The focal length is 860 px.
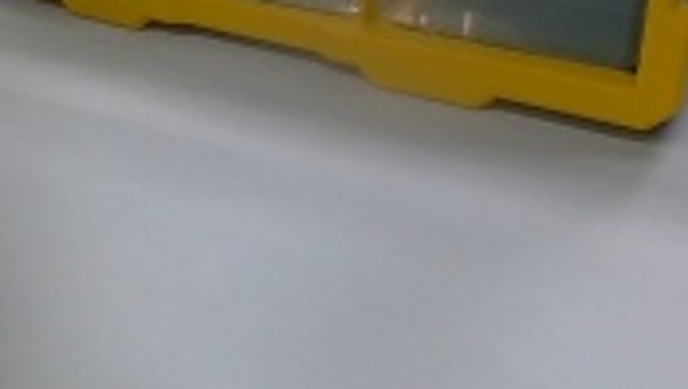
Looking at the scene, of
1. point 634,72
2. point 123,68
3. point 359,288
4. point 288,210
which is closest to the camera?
point 359,288

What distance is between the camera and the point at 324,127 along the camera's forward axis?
352mm

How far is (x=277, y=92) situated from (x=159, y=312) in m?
0.15

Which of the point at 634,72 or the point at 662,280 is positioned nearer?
the point at 662,280

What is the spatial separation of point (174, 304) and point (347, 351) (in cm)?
5.5

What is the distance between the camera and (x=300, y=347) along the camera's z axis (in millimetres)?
246

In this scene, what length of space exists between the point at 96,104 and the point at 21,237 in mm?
100

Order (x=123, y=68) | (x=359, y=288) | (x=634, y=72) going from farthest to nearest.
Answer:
1. (x=123, y=68)
2. (x=634, y=72)
3. (x=359, y=288)

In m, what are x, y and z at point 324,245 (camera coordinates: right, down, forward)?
(-0.007, 0.016, 0.285)

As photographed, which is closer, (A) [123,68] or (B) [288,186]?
(B) [288,186]

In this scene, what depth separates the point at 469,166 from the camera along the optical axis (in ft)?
1.07

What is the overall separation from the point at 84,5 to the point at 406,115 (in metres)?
0.20

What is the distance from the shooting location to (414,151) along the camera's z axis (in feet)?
1.10

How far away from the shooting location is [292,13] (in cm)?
39.4

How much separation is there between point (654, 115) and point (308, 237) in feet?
0.47

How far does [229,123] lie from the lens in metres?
0.36

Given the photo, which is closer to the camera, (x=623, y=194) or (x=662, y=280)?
(x=662, y=280)

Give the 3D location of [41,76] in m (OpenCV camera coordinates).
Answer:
(-0.143, -0.056, 0.393)

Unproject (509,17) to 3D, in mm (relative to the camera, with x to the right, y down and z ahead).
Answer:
(68, -74, 354)

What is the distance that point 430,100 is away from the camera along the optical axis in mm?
372

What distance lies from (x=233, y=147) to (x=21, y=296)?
10.8 cm

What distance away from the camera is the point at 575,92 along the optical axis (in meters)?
0.34

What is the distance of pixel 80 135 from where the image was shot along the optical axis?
0.35m
